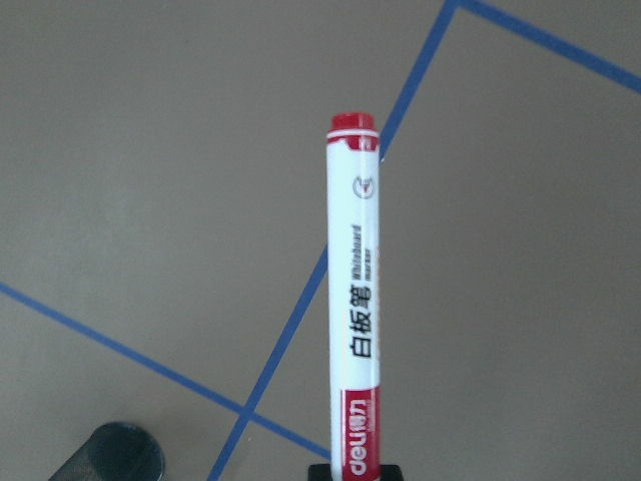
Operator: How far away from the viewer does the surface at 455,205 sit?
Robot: 37.0 cm
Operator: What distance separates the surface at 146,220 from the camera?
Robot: 41.5 cm
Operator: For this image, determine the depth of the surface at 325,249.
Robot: 39.6 cm
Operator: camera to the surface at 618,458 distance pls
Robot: 40.2 cm
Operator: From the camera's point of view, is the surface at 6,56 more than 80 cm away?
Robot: No
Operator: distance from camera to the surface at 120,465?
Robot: 40.6 cm
